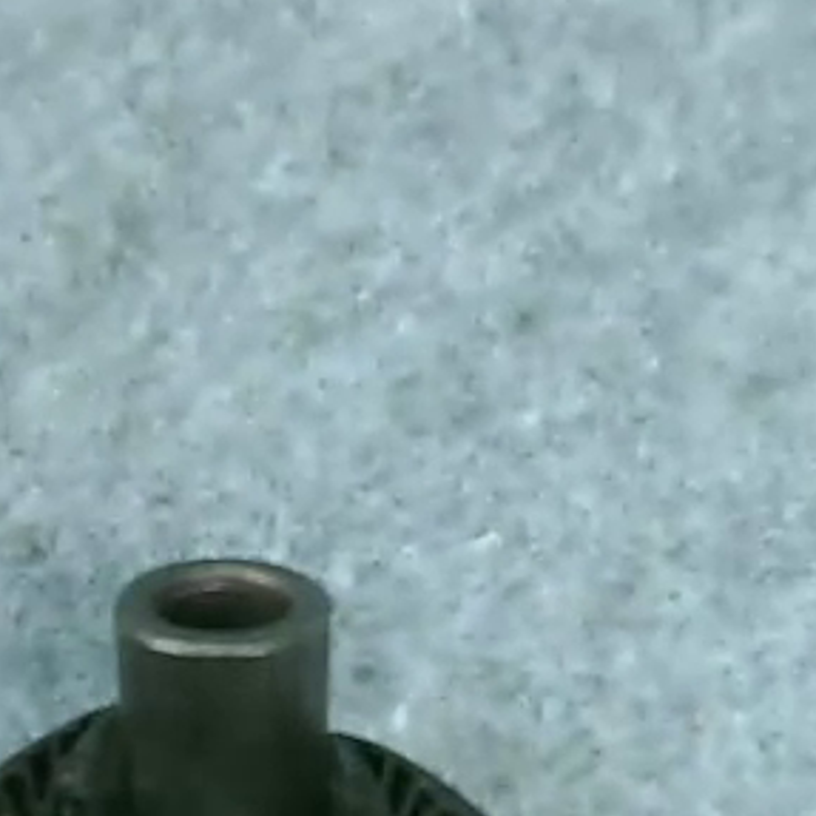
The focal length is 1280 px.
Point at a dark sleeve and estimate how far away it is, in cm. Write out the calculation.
Position in the image: (223, 715)
Opposite edges: (131, 780), (330, 770)
Size in the image = √((330 - 131)² + (780 - 770)²) = 199 px
Actual size ≈ 1.7 cm
Distance = focal length · actual size / size in the image = 1280 · 1.7 / 199 = 10.9 cm
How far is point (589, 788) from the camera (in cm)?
13.9
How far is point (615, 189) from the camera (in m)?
0.138
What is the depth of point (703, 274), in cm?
13.6
